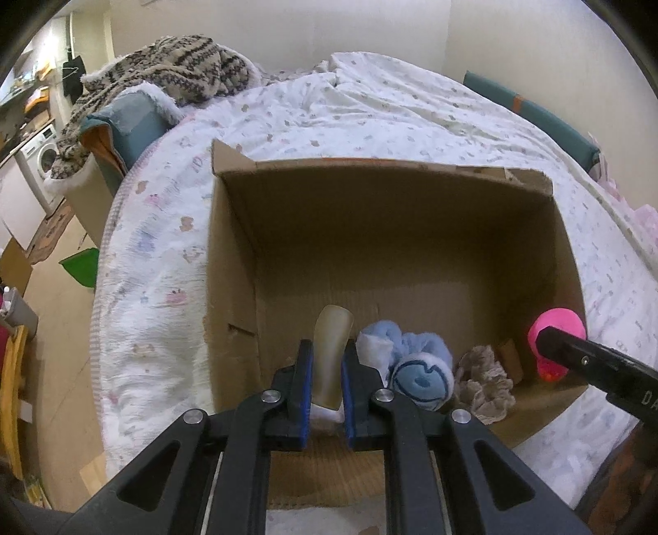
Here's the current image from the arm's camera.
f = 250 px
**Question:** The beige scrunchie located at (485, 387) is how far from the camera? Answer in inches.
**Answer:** 6.4 inches.

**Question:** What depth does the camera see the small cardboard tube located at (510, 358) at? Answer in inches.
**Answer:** 8.0 inches.

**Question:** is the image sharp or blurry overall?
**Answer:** mostly sharp

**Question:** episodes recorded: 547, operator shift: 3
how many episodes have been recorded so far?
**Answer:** 547 episodes have been recorded.

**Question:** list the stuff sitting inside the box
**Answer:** tan cylinder, blue and white fabric bundle, beige scrunchie, pink round-ended item

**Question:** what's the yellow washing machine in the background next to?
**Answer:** The washing machine is white, not yellow, and it's next to white cabinets under a counter.

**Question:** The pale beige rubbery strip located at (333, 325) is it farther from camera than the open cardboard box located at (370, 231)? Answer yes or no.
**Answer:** No.

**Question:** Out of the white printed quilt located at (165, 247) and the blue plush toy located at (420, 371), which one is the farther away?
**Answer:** The white printed quilt.

